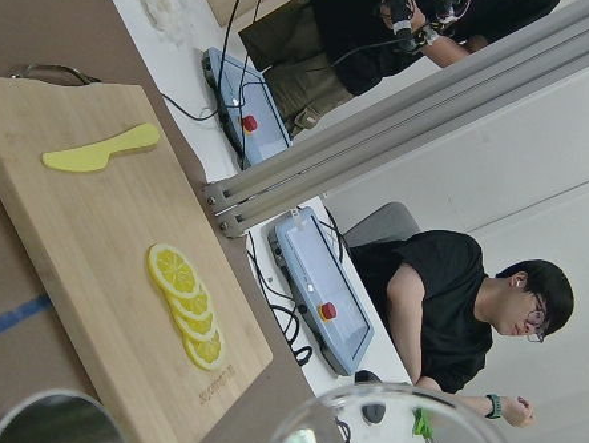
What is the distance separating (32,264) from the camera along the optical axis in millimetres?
456

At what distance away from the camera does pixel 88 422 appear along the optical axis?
0.160 m

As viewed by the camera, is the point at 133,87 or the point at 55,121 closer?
the point at 55,121

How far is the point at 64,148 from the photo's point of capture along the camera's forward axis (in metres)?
0.514

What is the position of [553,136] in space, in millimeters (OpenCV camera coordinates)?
(1024, -337, 2374)

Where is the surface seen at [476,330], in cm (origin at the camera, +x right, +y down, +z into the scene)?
(50.4, 30.2, 168.0)

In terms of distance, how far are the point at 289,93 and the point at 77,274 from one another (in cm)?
126.0

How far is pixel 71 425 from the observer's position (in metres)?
0.158

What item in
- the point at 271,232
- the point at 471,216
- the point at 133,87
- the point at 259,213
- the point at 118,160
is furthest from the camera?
the point at 471,216

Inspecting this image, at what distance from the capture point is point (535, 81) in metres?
0.588

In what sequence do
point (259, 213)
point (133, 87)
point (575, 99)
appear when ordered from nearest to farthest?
point (133, 87) → point (259, 213) → point (575, 99)

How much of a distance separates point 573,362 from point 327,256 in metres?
1.806

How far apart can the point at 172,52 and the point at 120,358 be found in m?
0.709

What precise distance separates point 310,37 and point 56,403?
1549mm

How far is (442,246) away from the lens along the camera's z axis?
163.8 centimetres

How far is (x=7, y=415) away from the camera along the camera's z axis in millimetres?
134

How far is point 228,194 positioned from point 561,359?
7.526 feet

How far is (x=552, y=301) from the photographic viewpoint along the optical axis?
1561 millimetres

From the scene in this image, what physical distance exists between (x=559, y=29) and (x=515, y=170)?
6.491ft

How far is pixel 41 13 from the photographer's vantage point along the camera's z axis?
0.598 m

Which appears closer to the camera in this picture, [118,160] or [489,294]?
[118,160]

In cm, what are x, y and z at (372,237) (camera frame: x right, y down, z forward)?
(22.3, 4.5, 174.0)

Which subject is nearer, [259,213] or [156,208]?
[156,208]
